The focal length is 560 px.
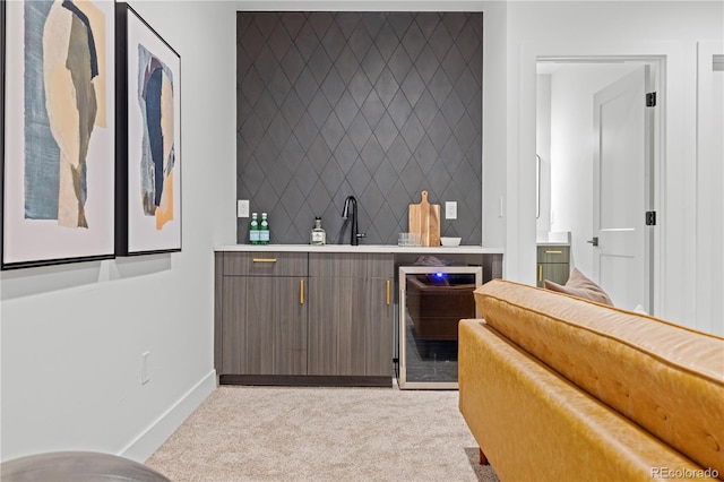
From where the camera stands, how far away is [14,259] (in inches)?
56.4

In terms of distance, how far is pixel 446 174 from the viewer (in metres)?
4.09

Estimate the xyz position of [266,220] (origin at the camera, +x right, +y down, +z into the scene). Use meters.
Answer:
(-0.70, -0.15, 4.07)

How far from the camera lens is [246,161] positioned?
4074 mm

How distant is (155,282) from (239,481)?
92 centimetres

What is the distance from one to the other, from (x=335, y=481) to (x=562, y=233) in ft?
12.7

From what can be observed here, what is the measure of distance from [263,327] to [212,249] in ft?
1.91

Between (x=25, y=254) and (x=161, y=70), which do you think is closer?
(x=25, y=254)

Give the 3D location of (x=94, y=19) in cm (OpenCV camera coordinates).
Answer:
(-89, -74, 186)

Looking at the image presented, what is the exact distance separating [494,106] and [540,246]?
1947 millimetres

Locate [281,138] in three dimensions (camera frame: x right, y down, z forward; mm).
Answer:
(-591, -749, 4074)

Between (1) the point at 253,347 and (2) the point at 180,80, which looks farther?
(1) the point at 253,347

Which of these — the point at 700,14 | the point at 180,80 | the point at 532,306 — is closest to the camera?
the point at 532,306

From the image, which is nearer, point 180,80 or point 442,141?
point 180,80

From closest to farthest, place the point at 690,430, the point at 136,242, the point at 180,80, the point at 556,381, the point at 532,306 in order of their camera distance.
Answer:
the point at 690,430, the point at 556,381, the point at 532,306, the point at 136,242, the point at 180,80

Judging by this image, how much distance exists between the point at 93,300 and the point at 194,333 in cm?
120

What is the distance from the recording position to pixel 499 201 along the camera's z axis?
11.8 ft

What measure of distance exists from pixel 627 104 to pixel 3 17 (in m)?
3.65

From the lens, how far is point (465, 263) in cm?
354

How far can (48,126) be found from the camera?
5.18ft

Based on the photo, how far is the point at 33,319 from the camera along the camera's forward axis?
61.4 inches

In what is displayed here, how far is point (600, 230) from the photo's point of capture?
14.0 feet

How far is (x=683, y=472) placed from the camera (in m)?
0.80
